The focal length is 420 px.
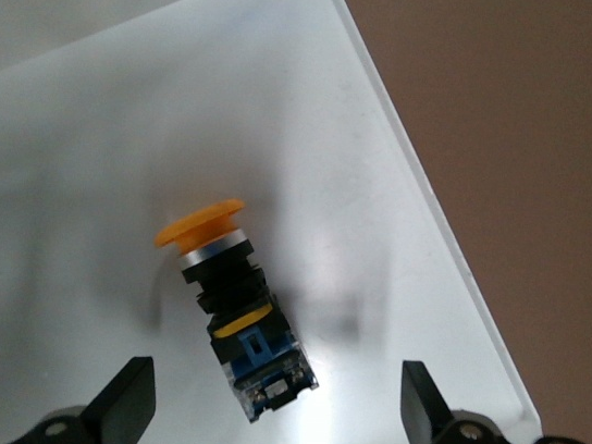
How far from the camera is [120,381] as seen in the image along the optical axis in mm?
132

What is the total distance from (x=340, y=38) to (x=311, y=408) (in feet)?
0.569

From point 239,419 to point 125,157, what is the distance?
0.418ft

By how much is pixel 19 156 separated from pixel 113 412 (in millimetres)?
126

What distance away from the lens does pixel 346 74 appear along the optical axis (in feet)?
0.653

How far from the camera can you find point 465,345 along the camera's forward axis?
0.652 feet

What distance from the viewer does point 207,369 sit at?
0.618ft

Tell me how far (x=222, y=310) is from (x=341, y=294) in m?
0.060

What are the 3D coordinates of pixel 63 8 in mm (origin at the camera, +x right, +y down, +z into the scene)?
(-98, -91, 179)

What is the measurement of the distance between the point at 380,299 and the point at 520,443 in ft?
0.323

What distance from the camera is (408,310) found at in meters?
0.197

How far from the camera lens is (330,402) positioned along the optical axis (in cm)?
19.2

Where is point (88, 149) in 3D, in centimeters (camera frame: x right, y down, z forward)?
(-9.2, -3.2, 18.8)

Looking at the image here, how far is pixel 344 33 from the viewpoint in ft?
0.658

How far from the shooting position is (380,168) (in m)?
0.198

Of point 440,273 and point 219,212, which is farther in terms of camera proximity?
point 440,273

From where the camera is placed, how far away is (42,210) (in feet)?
0.611

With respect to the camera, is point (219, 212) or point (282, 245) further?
point (282, 245)

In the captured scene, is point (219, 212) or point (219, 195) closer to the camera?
point (219, 212)

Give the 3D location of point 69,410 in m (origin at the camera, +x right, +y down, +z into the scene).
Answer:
(-0.093, 0.077, 0.174)

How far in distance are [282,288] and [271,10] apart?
0.131m
